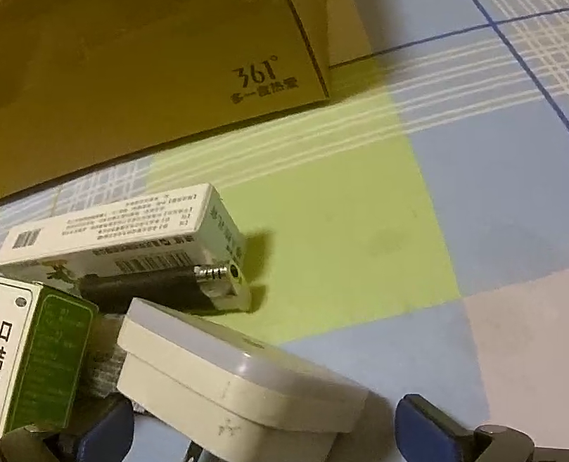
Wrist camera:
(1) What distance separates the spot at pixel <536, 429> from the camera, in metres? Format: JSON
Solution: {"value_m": 0.144}
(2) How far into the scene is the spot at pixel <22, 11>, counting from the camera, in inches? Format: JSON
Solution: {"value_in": 9.0}
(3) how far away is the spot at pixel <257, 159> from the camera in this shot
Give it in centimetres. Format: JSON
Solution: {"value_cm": 27.4}
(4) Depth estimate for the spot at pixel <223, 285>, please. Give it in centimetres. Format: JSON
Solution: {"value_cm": 20.5}
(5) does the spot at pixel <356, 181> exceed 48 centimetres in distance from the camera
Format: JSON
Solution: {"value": false}
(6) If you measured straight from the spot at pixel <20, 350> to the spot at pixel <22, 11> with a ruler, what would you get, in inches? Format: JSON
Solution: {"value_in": 7.0}
